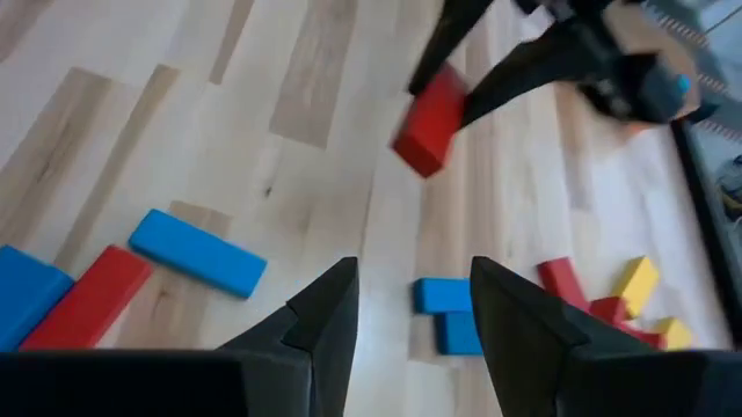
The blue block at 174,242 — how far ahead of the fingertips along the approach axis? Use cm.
10.1 cm or so.
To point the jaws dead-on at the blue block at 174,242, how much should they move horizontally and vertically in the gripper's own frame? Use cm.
It's 12.8 cm left and 3.8 cm down in the gripper's frame.
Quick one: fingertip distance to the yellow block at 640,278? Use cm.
Close to 36.9 cm.
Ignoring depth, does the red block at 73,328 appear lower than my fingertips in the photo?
Yes.
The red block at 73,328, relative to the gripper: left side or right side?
Left, I think.
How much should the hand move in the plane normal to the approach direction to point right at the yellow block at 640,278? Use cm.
You'd move 25.2 cm right and 14.0 cm down.
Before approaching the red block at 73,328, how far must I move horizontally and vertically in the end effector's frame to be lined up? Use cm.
The in-plane displacement from the gripper axis to the red block at 73,328 amounts to 16.1 cm left and 6.4 cm down.
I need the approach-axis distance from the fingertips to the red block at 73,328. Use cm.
Around 5.6 cm forward.
